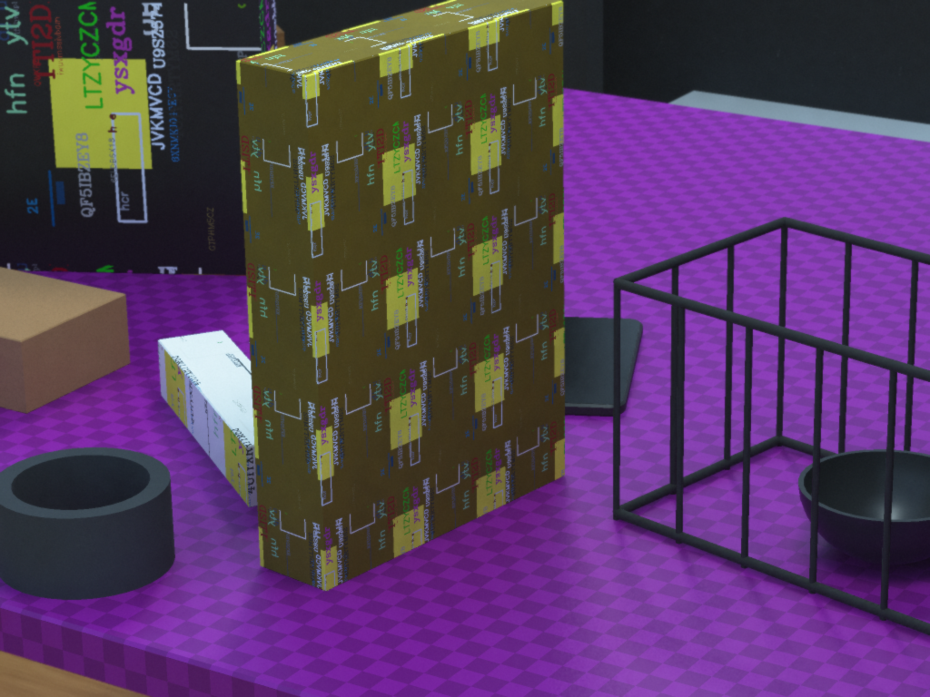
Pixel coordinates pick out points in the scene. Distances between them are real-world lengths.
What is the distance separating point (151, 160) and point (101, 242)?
75 millimetres

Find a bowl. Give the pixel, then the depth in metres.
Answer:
(864, 495), 1.538 metres

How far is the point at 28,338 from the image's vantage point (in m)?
1.71

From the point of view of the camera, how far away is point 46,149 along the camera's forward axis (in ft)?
6.37

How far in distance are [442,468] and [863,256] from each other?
564mm

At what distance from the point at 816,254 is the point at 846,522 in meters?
0.55

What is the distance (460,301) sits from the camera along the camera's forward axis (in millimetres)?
1499

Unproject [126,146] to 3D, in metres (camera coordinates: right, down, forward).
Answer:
(-0.241, -0.144, 1.935)

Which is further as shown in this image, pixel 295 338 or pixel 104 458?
pixel 104 458

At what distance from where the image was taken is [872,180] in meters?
2.15

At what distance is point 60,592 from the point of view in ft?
4.80

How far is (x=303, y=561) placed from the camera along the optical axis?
1.47 metres

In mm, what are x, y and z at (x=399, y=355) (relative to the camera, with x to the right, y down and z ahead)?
(-36, 4, 1470)

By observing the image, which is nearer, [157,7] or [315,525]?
[315,525]

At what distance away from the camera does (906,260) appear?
196.6 cm

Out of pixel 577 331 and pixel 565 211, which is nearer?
pixel 577 331

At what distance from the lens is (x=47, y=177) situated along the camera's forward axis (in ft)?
6.40

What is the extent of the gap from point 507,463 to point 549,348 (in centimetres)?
7.1
